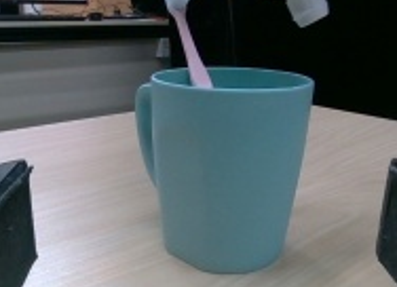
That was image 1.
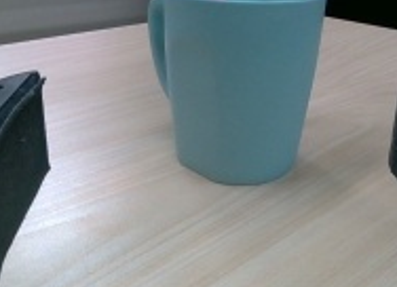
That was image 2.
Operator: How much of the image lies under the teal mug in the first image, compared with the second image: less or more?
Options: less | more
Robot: less
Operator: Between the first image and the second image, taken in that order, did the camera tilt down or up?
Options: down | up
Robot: down
